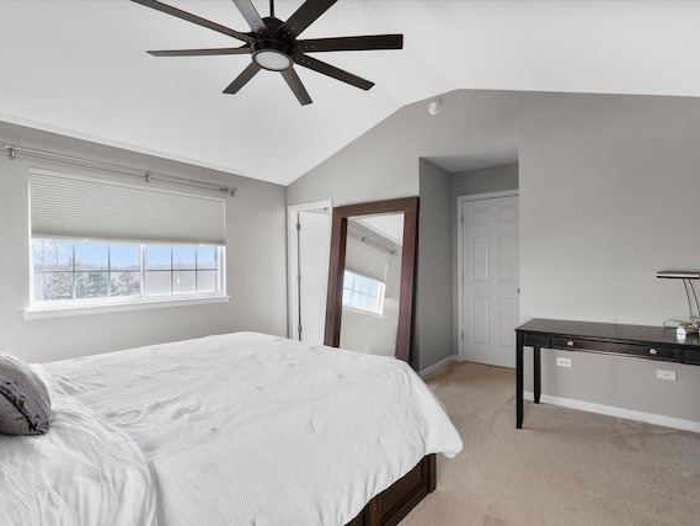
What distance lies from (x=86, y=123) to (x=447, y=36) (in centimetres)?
298

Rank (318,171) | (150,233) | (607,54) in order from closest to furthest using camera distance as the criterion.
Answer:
1. (607,54)
2. (150,233)
3. (318,171)

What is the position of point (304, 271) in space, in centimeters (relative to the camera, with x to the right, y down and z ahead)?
(-60, 11, 519)

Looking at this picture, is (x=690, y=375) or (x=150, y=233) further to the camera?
(x=150, y=233)

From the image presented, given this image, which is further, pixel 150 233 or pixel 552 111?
pixel 150 233

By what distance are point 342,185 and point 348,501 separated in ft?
12.3

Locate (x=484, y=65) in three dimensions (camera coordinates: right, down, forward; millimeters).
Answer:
(1068, -1563, 3036)

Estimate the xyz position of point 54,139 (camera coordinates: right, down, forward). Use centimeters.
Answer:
(-247, -103, 336)

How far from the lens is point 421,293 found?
13.4 feet

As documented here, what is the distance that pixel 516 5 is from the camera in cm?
214

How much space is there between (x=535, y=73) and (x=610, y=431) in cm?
272

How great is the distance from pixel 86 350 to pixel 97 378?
201cm

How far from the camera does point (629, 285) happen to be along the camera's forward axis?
2889mm

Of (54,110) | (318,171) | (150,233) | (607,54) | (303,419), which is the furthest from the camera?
(318,171)

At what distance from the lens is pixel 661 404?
2800mm

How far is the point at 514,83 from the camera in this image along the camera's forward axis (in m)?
3.22

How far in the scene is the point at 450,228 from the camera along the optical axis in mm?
4746

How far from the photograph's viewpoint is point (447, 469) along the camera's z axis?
229cm

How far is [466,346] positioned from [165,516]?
4.14 metres

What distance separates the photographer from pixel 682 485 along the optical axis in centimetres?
204

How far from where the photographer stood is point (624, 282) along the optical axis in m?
2.91

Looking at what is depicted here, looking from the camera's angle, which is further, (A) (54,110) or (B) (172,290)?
(B) (172,290)

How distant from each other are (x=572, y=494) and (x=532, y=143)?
8.79ft
